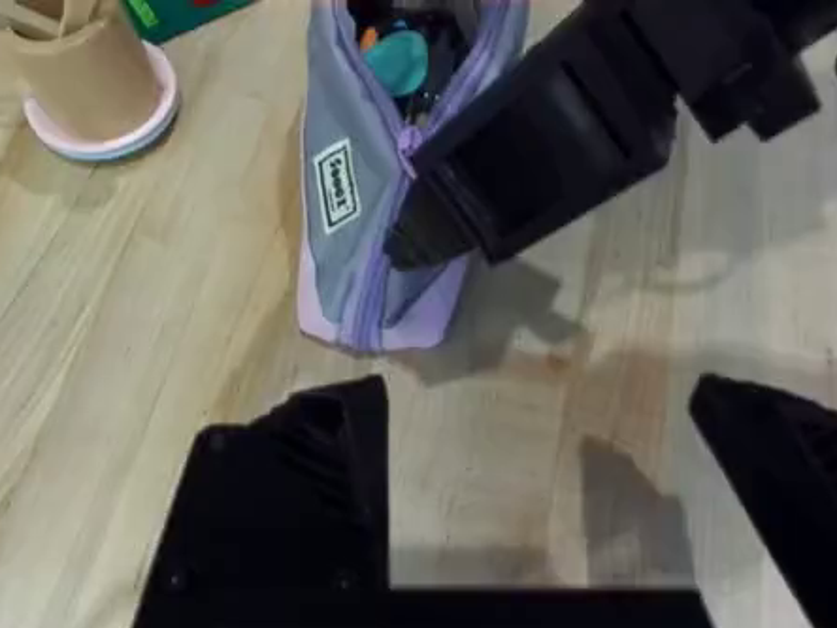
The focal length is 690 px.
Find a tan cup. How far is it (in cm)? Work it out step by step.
Pixel: (85, 68)
Edges: (35, 97), (141, 44)
Size in the image = √((141 − 35)² + (97 − 44)²) = 119 px
True size ≈ 5.7 cm
Distance = focal length × true size ÷ size in the image = 690 × 5.7 ÷ 119 = 33.1 cm
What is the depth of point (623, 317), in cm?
33.4
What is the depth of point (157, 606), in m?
0.134
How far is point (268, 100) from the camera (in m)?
0.383
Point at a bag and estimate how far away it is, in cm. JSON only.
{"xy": [376, 308], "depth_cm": 28.5}
